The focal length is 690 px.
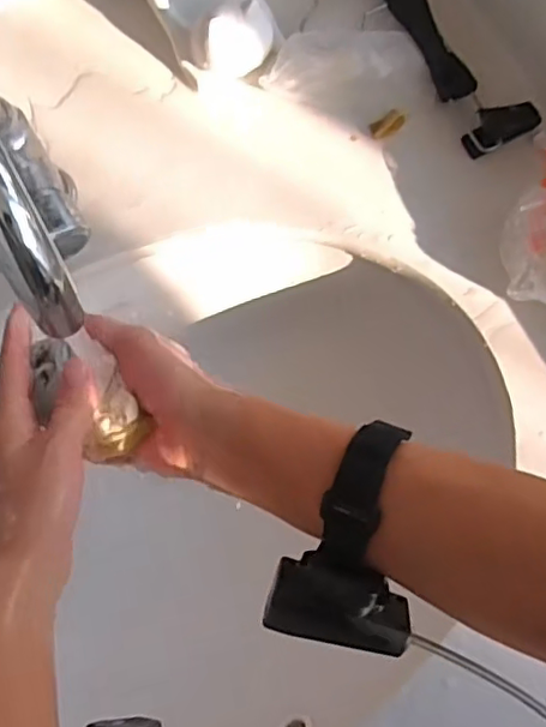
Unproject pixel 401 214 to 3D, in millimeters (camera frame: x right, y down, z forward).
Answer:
(95, -110, 509)

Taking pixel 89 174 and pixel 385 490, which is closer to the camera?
pixel 385 490

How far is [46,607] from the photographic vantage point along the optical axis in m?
0.326

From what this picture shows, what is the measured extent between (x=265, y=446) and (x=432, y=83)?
332mm

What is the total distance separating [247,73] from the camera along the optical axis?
20.77 inches

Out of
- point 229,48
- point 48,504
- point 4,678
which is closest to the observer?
point 4,678

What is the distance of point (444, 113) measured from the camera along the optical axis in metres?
0.521

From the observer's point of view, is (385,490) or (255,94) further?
(255,94)

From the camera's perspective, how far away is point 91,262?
1.724 ft

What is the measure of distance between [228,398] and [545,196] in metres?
0.264

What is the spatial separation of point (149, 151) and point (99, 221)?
0.067 m

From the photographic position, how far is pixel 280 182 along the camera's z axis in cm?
52.9

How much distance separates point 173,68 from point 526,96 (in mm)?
276

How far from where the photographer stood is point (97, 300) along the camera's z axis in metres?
0.538

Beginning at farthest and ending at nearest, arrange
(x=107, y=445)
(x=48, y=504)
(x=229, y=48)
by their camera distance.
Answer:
1. (x=229, y=48)
2. (x=107, y=445)
3. (x=48, y=504)

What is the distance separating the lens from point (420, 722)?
419 mm

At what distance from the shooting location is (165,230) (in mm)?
528

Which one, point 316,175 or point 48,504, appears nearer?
point 48,504

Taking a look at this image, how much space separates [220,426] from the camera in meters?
0.354

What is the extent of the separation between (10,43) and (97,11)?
0.242 ft

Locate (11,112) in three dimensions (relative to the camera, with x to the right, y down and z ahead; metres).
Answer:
(-0.160, -0.153, 0.424)

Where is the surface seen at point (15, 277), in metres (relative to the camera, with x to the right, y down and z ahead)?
(-0.102, -0.034, 0.273)

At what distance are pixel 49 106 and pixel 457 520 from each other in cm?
44.6
